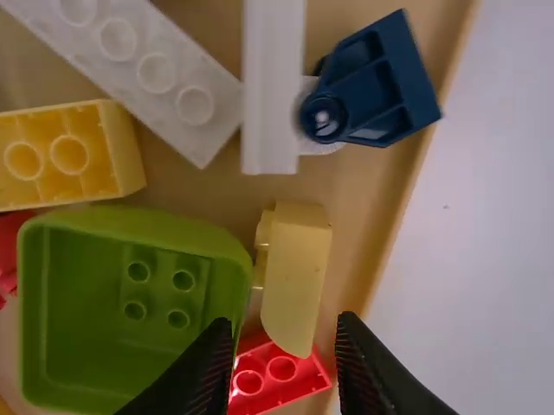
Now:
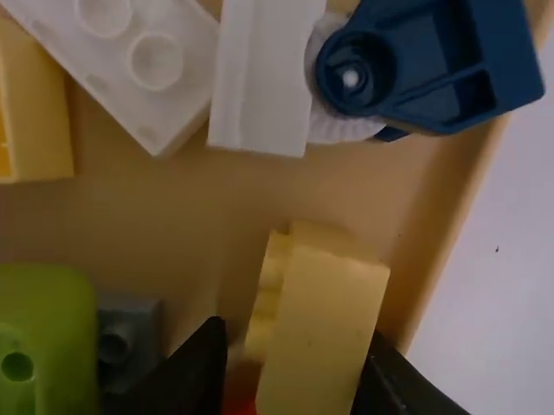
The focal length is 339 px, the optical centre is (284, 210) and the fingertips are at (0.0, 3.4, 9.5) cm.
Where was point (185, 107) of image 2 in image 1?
[219, 135]
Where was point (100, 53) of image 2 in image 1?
[158, 104]
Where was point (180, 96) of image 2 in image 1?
[214, 127]
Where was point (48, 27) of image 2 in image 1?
[125, 91]
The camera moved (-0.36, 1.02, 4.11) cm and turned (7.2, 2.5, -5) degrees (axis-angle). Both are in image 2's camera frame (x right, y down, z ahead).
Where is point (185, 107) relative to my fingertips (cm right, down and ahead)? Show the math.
Match in image 1: (219, 135)
Lens distortion: small
Without the rotation = (219, 135) rotated by (-7.2, -2.5, 5) degrees = (210, 172)
Parallax in y = 172 - 107 = 65 px
Pixels from centre = 172 - 210 = -38 px
Depth = (focal length × move down - pixels from centre × move ahead) / parallax = (339 × 1.02 - (-38) × 4.11) / 65 = (345.78 - (-156.18)) / 65 = 501.96 / 65 = 7.7 cm
Right of the camera = (x - centre x) × depth / focal length = (185 - 284) × 7.7 / 339 = -2.2 cm
Down from the camera = (y - centre y) × depth / focal length = (107 - 210) × 7.7 / 339 = -2.3 cm
From the fingertips = (right, down, depth) - fingertips = (-2.2, -2.3, 7.7) - (0.0, 3.4, 9.5) = (-2.2, -5.7, -1.8) cm
Between the fingers? no
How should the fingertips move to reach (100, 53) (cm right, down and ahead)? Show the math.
Match in image 1: (158, 104)
Lens distortion: small
Without the rotation = (158, 104) rotated by (-7.2, -2.5, 5) degrees = (153, 137)
Parallax in y = 137 - 53 = 84 px
Pixels from centre = 137 - 210 = -73 px
Depth = (focal length × move down - pixels from centre × move ahead) / parallax = (339 × 1.02 - (-73) × 4.11) / 84 = (345.78 - (-300.03)) / 84 = 645.81 / 84 = 7.7 cm
Right of the camera = (x - centre x) × depth / focal length = (100 - 284) × 7.7 / 339 = -4.2 cm
Down from the camera = (y - centre y) × depth / focal length = (53 - 210) × 7.7 / 339 = -3.6 cm
From the fingertips = (right, down, depth) - fingertips = (-4.2, -3.6, 7.7) - (0.0, 3.4, 9.5) = (-4.2, -7.0, -1.8) cm
Between the fingers? no
